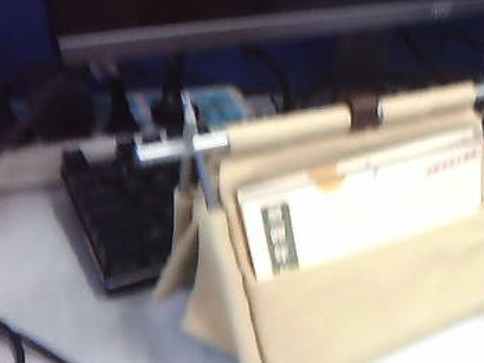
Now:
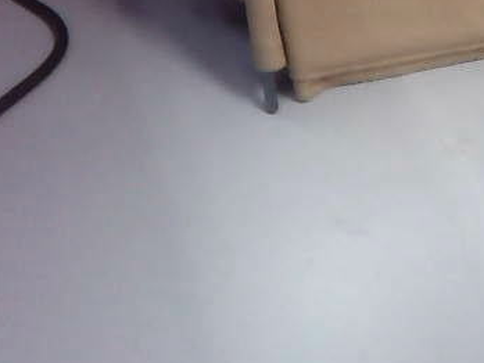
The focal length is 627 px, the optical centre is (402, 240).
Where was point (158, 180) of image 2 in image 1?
out of view
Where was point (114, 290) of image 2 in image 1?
out of view
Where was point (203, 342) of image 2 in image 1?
out of view
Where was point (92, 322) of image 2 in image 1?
out of view
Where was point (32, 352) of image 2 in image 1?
out of view
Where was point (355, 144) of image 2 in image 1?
out of view
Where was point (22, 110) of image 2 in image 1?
out of view
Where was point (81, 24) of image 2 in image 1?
out of view
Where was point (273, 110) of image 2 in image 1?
out of view
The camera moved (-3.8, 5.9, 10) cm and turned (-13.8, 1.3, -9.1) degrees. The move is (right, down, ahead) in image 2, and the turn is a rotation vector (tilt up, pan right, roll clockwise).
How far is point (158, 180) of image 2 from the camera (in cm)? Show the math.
In image 1: out of view, so can't triangulate
Depth ≈ 22.4 cm
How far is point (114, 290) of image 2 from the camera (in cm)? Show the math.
In image 1: out of view, so can't triangulate
Depth ≈ 19.5 cm
